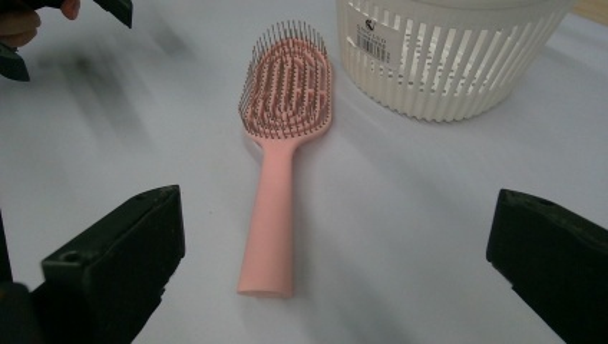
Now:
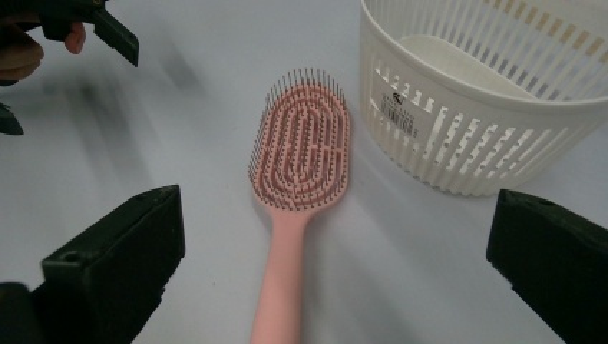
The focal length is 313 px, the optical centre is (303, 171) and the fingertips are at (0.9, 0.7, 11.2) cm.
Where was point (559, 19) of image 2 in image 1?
out of view
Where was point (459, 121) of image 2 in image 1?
[423, 32]
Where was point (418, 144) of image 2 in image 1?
[391, 69]
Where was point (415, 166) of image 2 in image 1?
[391, 97]
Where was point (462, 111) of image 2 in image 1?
[425, 20]
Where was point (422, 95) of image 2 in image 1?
[389, 13]
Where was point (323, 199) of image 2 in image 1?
[309, 130]
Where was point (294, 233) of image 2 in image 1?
[283, 156]
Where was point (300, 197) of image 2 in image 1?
[287, 128]
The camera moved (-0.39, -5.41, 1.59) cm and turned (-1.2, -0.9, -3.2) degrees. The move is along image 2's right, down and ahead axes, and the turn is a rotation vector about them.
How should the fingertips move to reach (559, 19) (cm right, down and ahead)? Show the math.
In image 1: out of view, so can't triangulate
Depth ≈ 19.4 cm
Right of the camera ≈ 16.1 cm
Down from the camera ≈ -9.6 cm
Offset = (right, down, depth) - fingertips = (16.1, -9.6, 19.4) - (0.9, 0.7, 11.2) = (15.2, -10.3, 8.2) cm
Is that point where the fingertips would close? no
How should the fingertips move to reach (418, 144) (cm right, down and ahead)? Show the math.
In image 1: (391, 69)
Lens distortion: small
With the camera's turn undone = (391, 69) rotated by (1.2, 0.9, 3.2) degrees = (403, 66)
Shift in y = 66 - 144 = -78 px
Pixels from centre = 66 - 171 = -105 px
Depth = (focal length * move down - pixels from centre * move ahead) / shift = (313 * (-5.41) - (-105) * 1.59) / (-78) = (-1693.33 - (-166.95)) / (-78) = -1526.38 / (-78) = 19.6 cm
Right of the camera = (x - centre x) * depth / focal length = (418 - 303) * 19.6 / 313 = 7.2 cm
Down from the camera = (y - centre y) * depth / focal length = (144 - 171) * 19.6 / 313 = -1.7 cm
Offset = (right, down, depth) - fingertips = (7.2, -1.7, 19.6) - (0.9, 0.7, 11.2) = (6.3, -2.4, 8.4) cm
Is that point where the fingertips would close? no
